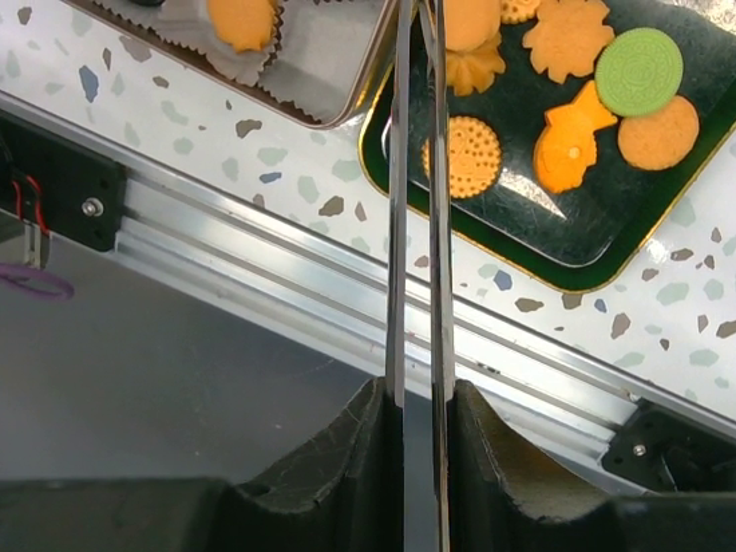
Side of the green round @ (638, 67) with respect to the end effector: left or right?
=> Right.
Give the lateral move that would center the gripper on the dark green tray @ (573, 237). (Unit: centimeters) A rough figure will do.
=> Right by 10 centimeters.
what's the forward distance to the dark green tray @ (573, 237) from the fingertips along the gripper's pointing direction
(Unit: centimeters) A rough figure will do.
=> 18 centimeters.
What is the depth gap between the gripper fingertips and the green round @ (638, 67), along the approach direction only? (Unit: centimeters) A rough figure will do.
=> 20 centimeters.
